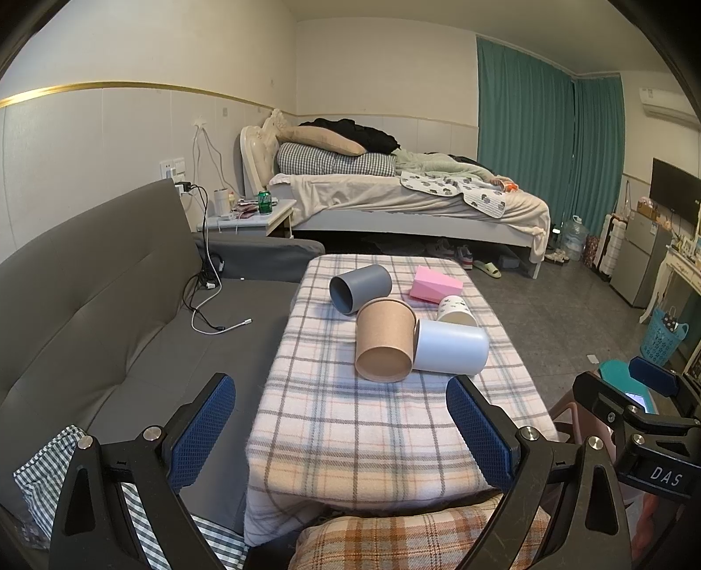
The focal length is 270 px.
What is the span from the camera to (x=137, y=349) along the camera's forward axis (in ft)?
2.009

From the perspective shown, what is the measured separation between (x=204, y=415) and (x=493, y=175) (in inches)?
89.29

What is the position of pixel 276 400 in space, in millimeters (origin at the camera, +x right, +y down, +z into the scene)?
(-94, 147, 316)

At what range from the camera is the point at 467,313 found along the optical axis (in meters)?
0.378

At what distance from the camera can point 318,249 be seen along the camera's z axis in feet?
3.255

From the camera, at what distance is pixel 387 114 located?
2.608 meters

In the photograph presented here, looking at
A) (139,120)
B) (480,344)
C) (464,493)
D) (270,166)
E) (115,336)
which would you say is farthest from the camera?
(270,166)

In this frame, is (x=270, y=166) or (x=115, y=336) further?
(x=270, y=166)

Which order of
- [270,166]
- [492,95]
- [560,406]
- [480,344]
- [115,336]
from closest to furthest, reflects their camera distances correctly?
[480,344]
[560,406]
[115,336]
[270,166]
[492,95]

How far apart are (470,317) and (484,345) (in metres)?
0.059

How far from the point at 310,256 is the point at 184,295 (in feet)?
1.624

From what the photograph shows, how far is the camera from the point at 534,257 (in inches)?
64.96

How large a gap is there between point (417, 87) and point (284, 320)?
9.888ft

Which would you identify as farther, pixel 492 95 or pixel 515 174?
pixel 515 174

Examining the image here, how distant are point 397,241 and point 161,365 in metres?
1.773

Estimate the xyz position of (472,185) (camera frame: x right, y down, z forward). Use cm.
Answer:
(83.8, -68.3, 163.7)

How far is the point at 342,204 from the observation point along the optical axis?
1663 mm

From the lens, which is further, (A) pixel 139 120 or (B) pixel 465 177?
(B) pixel 465 177

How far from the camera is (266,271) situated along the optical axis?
1.013 meters

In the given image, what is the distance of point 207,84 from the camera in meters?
1.006

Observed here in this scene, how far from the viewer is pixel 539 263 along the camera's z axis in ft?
5.555

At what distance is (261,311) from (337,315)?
0.436 m

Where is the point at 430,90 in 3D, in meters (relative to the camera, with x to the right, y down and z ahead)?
(0.928, -2.224, 2.410)
